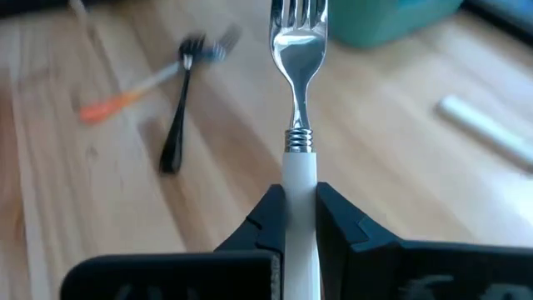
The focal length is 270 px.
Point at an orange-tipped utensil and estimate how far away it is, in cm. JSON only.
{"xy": [95, 112], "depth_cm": 23.6}
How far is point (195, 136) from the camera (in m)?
0.227
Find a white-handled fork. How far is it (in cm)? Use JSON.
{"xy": [298, 27], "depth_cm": 11.0}
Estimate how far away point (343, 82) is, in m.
0.268
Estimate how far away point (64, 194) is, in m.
0.196
